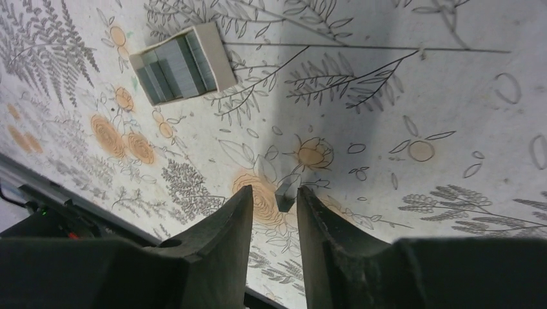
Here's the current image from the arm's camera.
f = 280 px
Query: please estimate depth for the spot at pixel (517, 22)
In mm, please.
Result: 78
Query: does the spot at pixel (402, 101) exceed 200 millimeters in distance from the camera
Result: No.
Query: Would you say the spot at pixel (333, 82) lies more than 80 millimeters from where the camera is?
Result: Yes.
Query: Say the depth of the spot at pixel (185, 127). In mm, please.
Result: 174
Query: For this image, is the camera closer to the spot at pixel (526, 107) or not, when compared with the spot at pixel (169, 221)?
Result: Yes.
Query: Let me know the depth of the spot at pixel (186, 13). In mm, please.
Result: 131
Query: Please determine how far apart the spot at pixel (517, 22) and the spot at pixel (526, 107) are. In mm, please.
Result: 26
